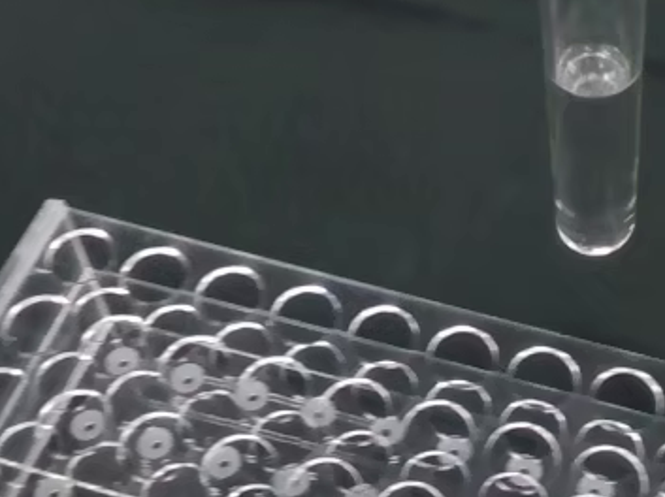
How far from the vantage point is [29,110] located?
48.3cm

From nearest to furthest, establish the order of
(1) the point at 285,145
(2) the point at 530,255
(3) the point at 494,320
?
(3) the point at 494,320, (2) the point at 530,255, (1) the point at 285,145

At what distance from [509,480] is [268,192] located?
0.491 feet

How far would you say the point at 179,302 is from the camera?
0.412m

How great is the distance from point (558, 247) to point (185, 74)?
0.175 metres

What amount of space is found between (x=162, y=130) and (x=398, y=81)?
3.87 inches

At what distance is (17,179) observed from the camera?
463 millimetres

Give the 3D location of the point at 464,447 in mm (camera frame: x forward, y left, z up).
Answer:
(380, -43, -65)

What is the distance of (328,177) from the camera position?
1.489ft

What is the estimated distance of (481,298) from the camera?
420 mm

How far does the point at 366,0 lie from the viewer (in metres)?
0.507

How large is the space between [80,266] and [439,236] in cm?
13.3

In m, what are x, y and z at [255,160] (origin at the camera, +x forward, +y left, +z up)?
(0.461, 0.031, 0.035)

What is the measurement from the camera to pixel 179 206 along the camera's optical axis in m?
0.451

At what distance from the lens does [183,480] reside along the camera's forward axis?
1.255ft

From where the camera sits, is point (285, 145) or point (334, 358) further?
point (285, 145)

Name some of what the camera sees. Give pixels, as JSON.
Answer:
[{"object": "clear test tube", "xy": [596, 121]}]

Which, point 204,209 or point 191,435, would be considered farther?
point 204,209
